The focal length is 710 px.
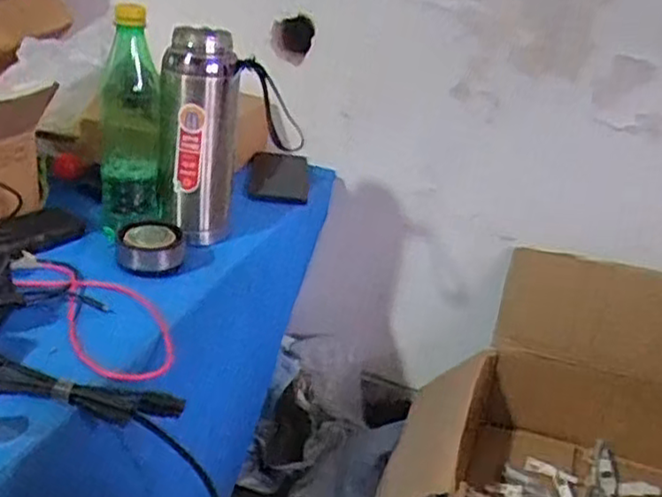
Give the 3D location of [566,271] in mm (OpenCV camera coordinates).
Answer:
(312, 31, 943)

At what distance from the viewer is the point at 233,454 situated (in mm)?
1013

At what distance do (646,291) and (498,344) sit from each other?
202 millimetres

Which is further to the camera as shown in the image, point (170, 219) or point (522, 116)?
point (522, 116)

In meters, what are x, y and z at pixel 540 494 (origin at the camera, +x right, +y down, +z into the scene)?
(0.275, 0.324, 0.934)

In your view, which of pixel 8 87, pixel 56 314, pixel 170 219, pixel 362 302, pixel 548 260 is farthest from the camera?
pixel 362 302

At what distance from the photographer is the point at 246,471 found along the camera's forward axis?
3.384ft

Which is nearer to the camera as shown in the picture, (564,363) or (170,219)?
(170,219)

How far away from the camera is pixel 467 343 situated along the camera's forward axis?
1.10m

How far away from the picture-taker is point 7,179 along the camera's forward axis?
713 millimetres

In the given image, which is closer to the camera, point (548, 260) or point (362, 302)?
point (548, 260)

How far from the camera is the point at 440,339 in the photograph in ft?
3.65

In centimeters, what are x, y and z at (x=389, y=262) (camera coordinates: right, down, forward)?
(8.9, 2.1, 106.9)

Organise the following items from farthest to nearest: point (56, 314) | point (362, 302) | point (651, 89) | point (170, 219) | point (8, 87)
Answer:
1. point (362, 302)
2. point (651, 89)
3. point (170, 219)
4. point (8, 87)
5. point (56, 314)

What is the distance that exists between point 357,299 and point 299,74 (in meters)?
0.36

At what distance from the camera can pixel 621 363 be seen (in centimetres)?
94.5

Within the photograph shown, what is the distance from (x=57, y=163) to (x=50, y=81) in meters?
0.19

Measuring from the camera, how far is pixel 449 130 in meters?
1.06

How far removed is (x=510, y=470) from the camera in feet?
3.14

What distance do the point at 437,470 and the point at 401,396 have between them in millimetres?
311

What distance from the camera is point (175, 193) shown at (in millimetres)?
735

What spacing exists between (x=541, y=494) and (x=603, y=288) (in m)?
0.28

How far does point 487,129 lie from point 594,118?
17.0 centimetres
